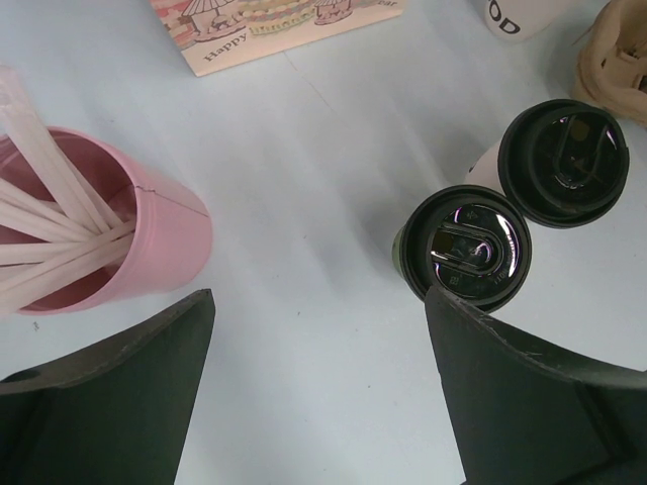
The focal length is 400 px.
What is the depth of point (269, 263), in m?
0.368
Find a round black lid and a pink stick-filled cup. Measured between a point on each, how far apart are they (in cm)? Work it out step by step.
Round black lid: pixel (466, 239), depth ≈ 25.8 cm
Pink stick-filled cup: pixel (169, 252), depth ≈ 26.9 cm
Gap in the image plane ≈ 19.9 cm
Depth gap = 26.9 − 25.8 = 1.1 cm
Straight-line distance = √(gap in the image plane² + depth gap²) = √(19.9² + 1.1²) = 19.9 cm
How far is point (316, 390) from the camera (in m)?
0.364
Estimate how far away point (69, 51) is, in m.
0.373
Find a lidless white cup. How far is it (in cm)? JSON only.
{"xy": [513, 20], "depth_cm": 35.3}
